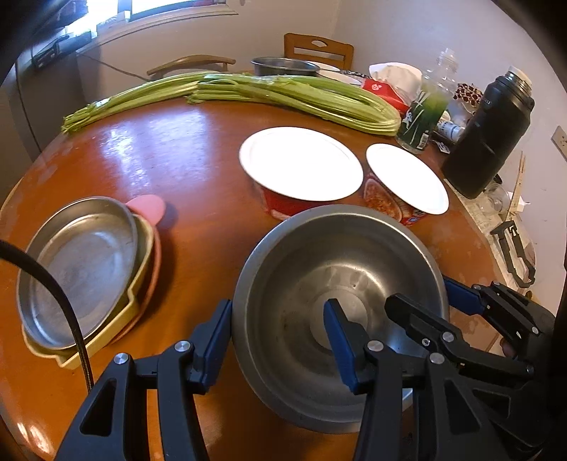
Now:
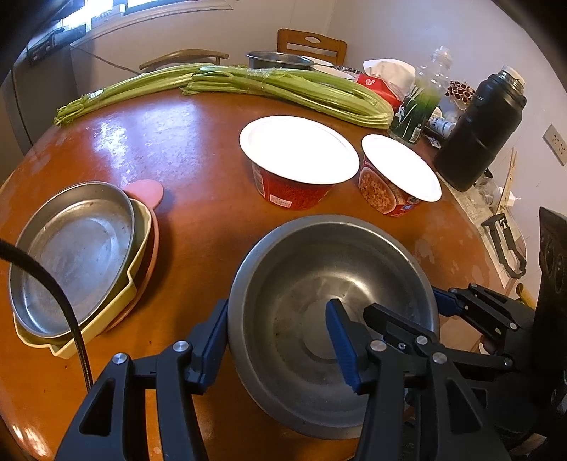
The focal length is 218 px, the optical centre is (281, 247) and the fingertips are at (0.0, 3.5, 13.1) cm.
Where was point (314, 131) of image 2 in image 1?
[318, 142]
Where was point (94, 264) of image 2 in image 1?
[99, 279]
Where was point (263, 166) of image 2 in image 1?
[263, 184]
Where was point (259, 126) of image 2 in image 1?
[261, 139]
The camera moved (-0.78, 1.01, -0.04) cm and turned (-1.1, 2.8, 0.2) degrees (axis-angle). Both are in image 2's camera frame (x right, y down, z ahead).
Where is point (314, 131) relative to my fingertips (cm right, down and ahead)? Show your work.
In image 1: (318, 142)
Lens distortion: too large to triangulate
Estimated depth ~ 19.9 cm
Right of the camera ~ 3.4 cm
Down from the camera ~ -11.9 cm
From the fingertips = (right, down, depth) - fingertips = (3.4, -11.9, 19.9) - (0.0, 3.5, 13.1) = (3.4, -15.4, 6.8) cm
Between the fingers? no
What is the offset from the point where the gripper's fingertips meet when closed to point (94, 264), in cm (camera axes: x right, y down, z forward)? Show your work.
In image 1: (99, 279)
Lens distortion: too large to triangulate
Estimated depth ~ 11.8 cm
Right of the camera ~ -14.0 cm
Down from the camera ~ 1.2 cm
From the fingertips = (right, down, depth) - fingertips = (-14.0, 1.2, 11.8) - (0.0, 3.5, 13.1) = (-14.0, -2.3, -1.3) cm
Between the fingers? no
